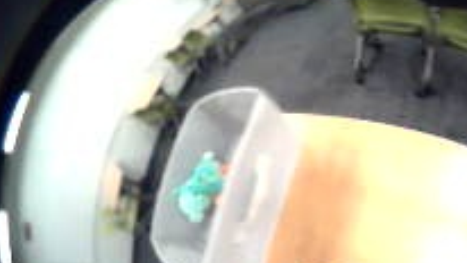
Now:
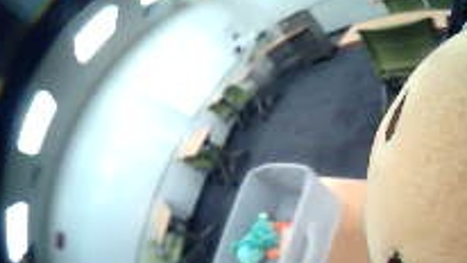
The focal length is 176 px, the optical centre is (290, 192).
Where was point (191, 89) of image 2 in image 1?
[147, 35]
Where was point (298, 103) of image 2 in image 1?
[263, 49]
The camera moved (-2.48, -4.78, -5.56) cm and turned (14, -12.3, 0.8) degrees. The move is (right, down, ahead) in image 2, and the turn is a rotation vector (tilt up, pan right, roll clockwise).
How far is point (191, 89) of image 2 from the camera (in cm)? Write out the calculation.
In image 1: (147, 35)
Lens distortion: too large to triangulate
Depth ≈ 207.2 cm
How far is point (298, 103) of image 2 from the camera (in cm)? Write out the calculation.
In image 1: (263, 49)
Lens distortion: too large to triangulate
Depth ≈ 188.6 cm
